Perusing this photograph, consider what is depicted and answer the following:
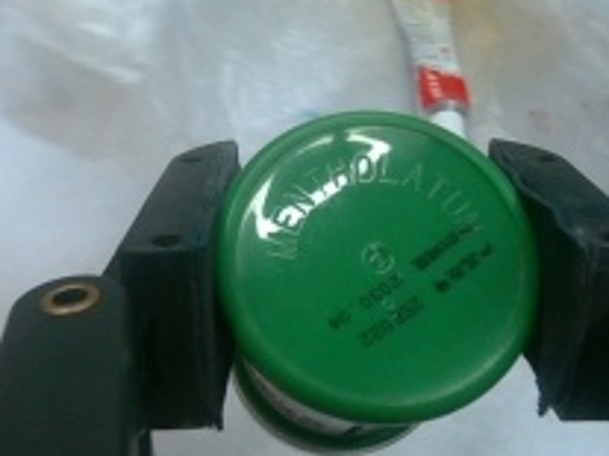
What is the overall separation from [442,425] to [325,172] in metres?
0.148

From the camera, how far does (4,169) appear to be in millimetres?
250

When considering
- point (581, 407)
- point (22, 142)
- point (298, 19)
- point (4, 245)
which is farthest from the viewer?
point (298, 19)

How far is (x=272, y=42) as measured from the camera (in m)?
0.306

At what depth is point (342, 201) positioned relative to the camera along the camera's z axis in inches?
2.74

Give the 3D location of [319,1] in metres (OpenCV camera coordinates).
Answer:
(0.008, -0.117, 0.332)

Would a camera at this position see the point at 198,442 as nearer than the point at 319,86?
Yes

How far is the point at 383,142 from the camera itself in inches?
2.85

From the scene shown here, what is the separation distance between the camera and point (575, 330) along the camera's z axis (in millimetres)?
65

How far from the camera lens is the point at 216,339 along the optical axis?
6.9 centimetres

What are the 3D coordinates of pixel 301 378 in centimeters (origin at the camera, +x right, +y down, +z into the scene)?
(0.0, 1.5, 6.4)

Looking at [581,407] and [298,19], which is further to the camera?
[298,19]

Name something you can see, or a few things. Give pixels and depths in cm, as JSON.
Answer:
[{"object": "green lid", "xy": [378, 266], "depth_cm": 6.8}]

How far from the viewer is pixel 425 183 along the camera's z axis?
7.1 centimetres

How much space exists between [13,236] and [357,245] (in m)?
0.196

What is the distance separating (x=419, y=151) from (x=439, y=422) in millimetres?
145

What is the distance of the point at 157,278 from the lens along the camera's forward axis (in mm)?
64

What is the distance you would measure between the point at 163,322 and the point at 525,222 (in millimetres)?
41
